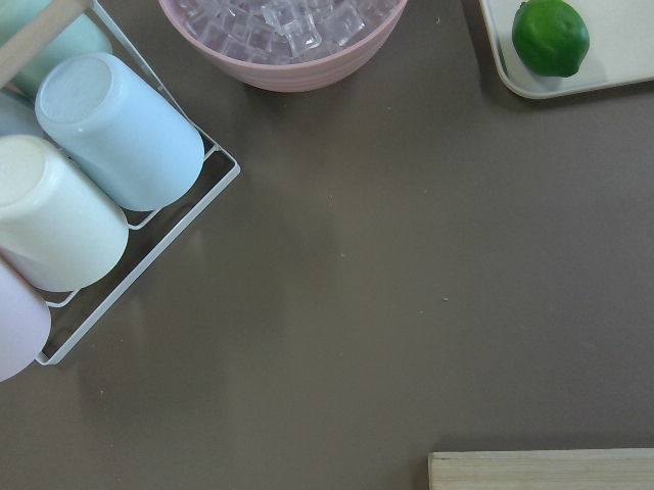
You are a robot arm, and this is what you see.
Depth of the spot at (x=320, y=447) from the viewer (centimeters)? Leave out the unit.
36.8
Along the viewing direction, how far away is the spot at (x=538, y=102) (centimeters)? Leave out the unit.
41.4
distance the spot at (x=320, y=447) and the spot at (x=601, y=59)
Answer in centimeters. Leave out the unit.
40.7
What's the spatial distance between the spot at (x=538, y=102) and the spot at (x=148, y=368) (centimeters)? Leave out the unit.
39.9
